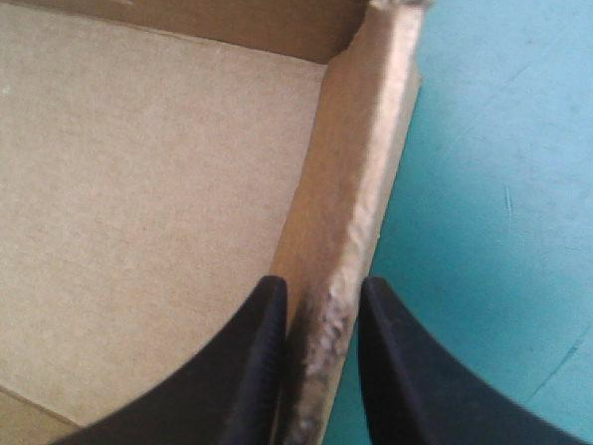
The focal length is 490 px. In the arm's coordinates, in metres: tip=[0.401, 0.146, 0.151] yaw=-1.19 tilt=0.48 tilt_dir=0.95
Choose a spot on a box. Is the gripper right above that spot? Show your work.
Box: pixel (130, 196)
Spot straight below the gripper: (367, 274)
Error right in the picture ~ -0.101 m
Error up in the picture ~ 0.028 m
Picture right, in the arm's axes = (cos(yaw), sin(yaw)) = (cos(-1.19), sin(-1.19)) = (0.372, -0.928)
Picture up, in the arm's axes = (-sin(yaw), cos(yaw)) = (0.928, 0.372)
Move = error right * picture right + error up * picture up = -0.101 * (0.372, -0.928) + 0.028 * (0.928, 0.372) = (-0.012, 0.104) m
New position = tip + move = (0.401, 0.146) + (-0.012, 0.104) = (0.389, 0.250) m
Distance to move = sqrt((-0.012)**2 + 0.104**2) = 0.105 m
Lined up (within 0.02 m)? 0.105 >= 0.02, so no
